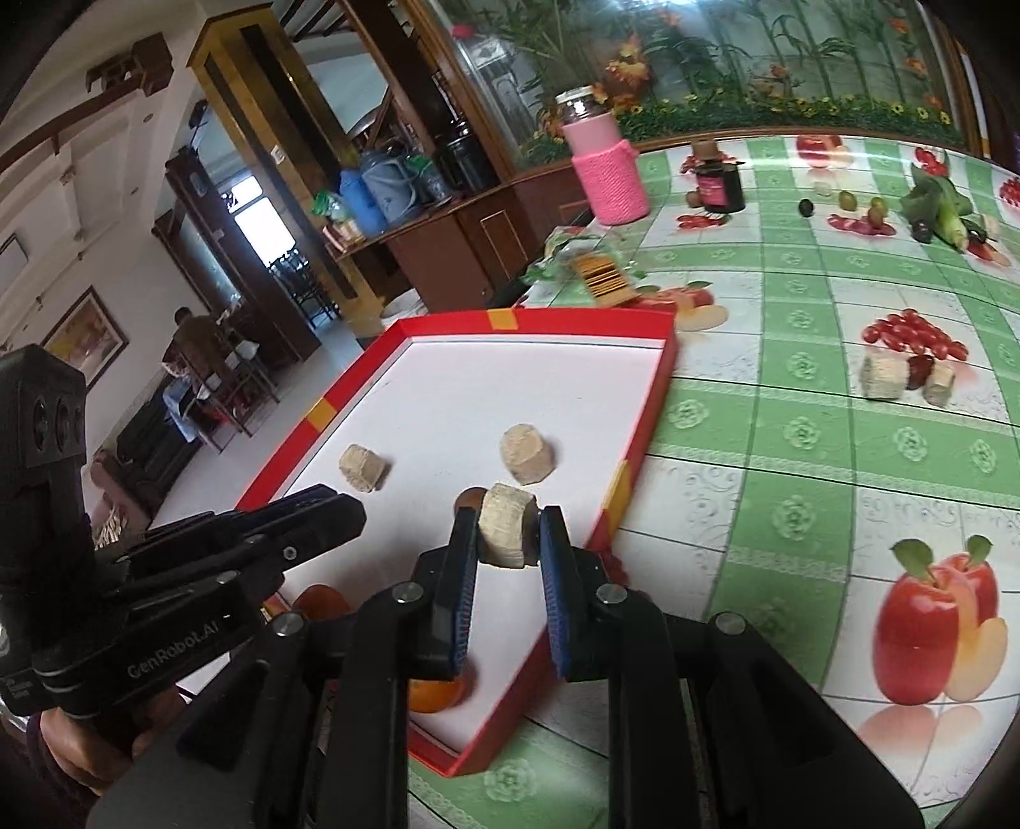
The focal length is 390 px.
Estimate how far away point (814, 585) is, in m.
0.108
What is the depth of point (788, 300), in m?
0.222
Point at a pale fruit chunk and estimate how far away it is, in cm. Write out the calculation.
Location: (526, 453)
Opposite edges: (507, 430), (544, 478)
Apparent span = sqrt((544 - 507)^2 + (478 - 430)^2) = 61 px
Actual span ≈ 3.1 cm
Distance from the camera = focal length * actual span / apparent span = 390 * 3.1 / 61 = 19.8 cm
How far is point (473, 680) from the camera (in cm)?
14.0
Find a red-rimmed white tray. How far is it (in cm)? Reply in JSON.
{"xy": [430, 398], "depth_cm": 29.7}
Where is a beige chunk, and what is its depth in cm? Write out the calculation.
Location: (508, 522)
Opposite edges: (507, 567), (509, 486)
Apparent span = sqrt((509 - 507)^2 + (567 - 486)^2) = 81 px
Actual span ≈ 2.5 cm
Distance from the camera = focal length * actual span / apparent span = 390 * 2.5 / 81 = 12.0 cm
